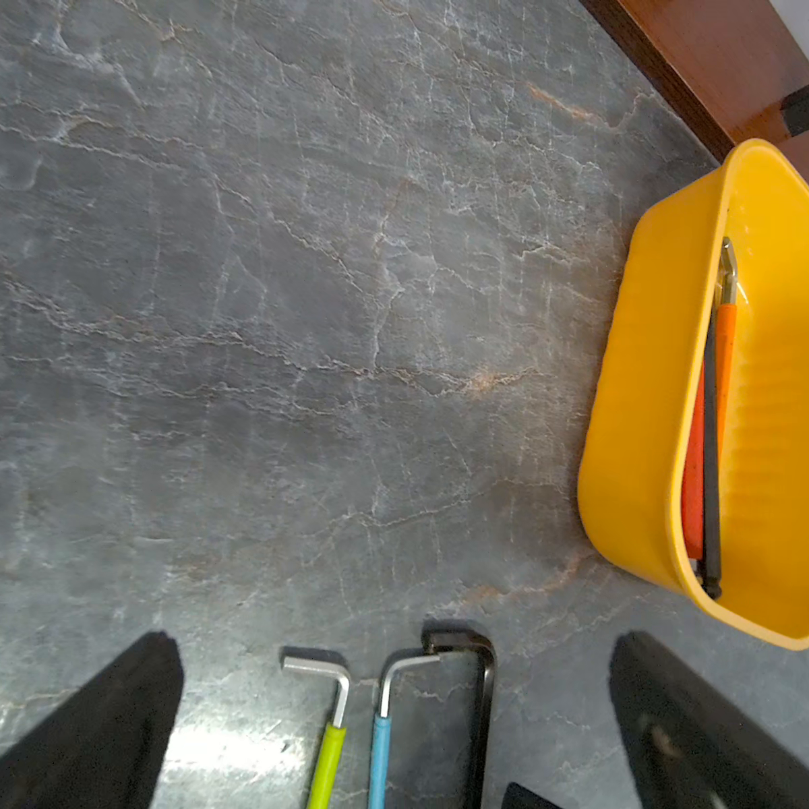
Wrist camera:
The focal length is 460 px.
**Is the yellow storage box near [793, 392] less than 20 cm from the gripper's fingertips?**
nope

